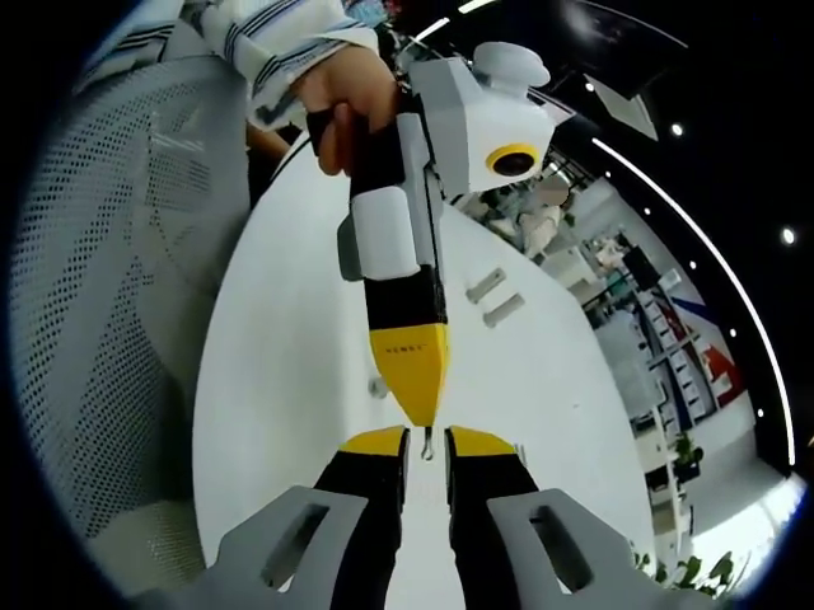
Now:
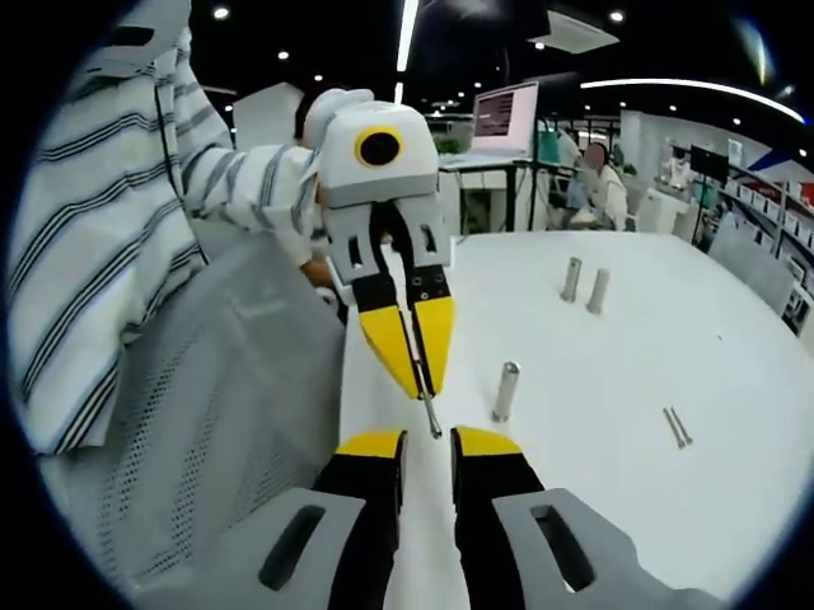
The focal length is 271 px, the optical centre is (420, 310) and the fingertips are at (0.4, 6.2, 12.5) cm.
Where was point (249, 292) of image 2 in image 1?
[178, 116]
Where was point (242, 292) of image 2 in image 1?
[170, 112]
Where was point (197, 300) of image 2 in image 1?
[122, 102]
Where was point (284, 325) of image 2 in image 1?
[188, 175]
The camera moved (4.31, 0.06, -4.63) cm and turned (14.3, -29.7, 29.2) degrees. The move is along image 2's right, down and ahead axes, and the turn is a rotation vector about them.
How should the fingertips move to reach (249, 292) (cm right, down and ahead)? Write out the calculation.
Same point in image 1: (178, 116)
Lens distortion: too large to triangulate
Estimated depth: about 22.0 cm
Right of the camera: about -16.2 cm
Down from the camera: about -1.7 cm
From the fingertips = (right, down, depth) - fingertips = (-16.2, -1.7, 22.0) - (0.4, 6.2, 12.5) = (-16.6, -7.9, 9.5) cm
Is that point where the fingertips would close? no
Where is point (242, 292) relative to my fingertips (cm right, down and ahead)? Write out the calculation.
Same point in image 1: (170, 112)
Lens distortion: too large to triangulate
Estimated depth: about 21.1 cm
Right of the camera: about -16.5 cm
Down from the camera: about -1.7 cm
From the fingertips = (right, down, depth) - fingertips = (-16.5, -1.7, 21.1) - (0.4, 6.2, 12.5) = (-16.9, -7.9, 8.6) cm
Is that point where the fingertips would close? no
